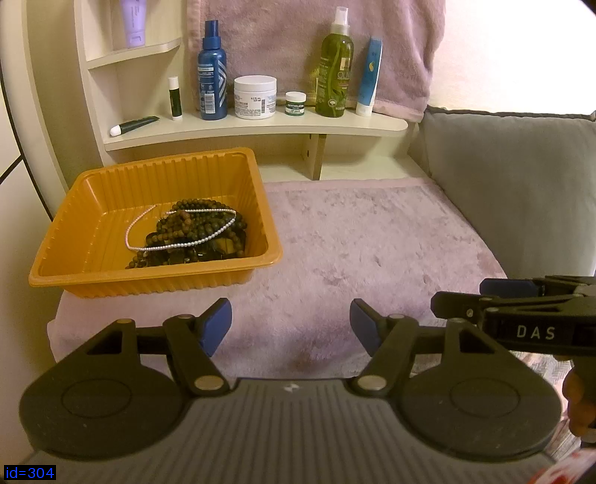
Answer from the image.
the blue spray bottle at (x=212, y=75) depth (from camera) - 32 cm
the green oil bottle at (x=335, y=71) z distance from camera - 35 cm
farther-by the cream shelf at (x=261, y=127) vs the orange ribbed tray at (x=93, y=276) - 15 cm
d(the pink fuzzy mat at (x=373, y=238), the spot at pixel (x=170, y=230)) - 25 cm
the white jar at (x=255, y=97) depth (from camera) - 35 cm
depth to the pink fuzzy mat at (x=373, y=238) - 35 cm
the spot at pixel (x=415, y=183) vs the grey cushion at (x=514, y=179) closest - the grey cushion at (x=514, y=179)
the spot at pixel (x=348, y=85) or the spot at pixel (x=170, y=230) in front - the spot at pixel (x=170, y=230)
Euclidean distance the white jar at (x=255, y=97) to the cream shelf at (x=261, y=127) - 4 cm
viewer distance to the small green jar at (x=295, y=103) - 38 cm
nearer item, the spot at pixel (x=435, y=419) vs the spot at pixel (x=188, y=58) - the spot at pixel (x=435, y=419)
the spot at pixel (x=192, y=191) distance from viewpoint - 38 cm
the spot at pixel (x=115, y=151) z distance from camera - 35 cm
